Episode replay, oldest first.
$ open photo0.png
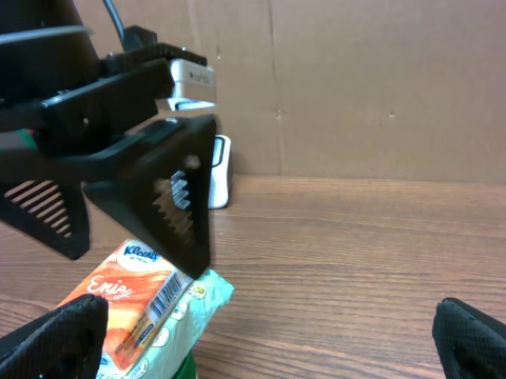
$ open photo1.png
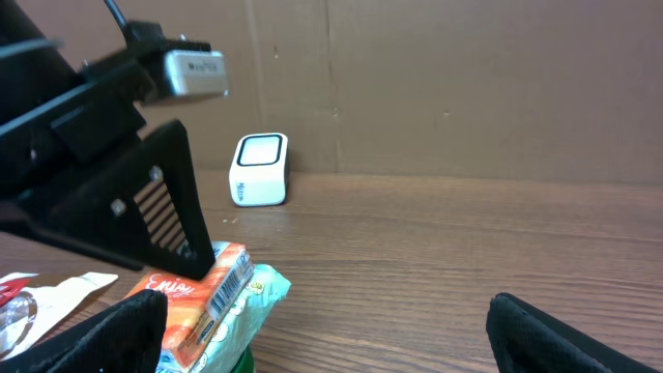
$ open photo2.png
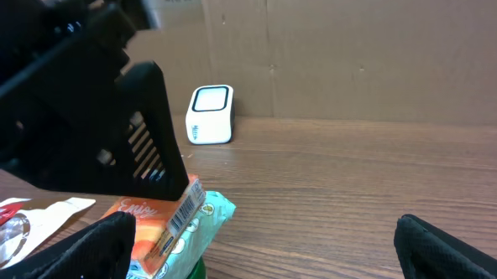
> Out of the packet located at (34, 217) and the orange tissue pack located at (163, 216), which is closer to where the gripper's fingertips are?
The orange tissue pack
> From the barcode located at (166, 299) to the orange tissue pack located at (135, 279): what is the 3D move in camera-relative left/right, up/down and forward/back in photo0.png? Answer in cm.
1.9 cm to the left, 1.1 cm up and 0.3 cm forward
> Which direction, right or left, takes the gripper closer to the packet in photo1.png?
Left
